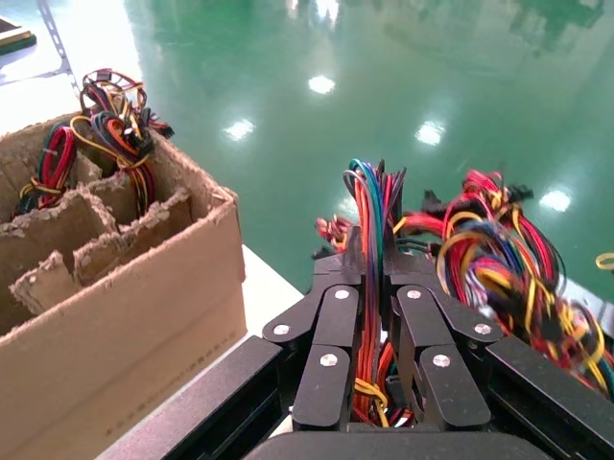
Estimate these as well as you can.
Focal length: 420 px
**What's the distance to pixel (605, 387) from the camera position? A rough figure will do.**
24 cm

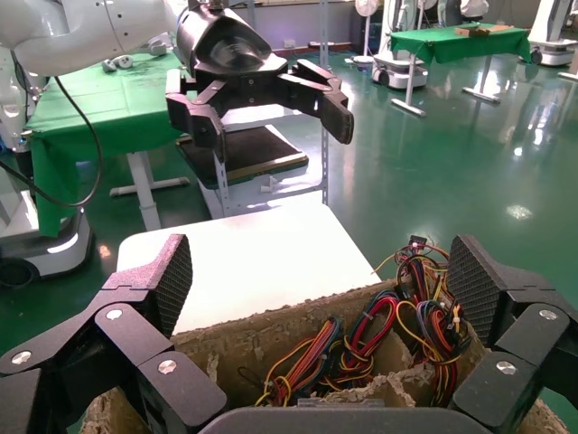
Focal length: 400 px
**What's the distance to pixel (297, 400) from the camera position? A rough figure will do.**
44 cm

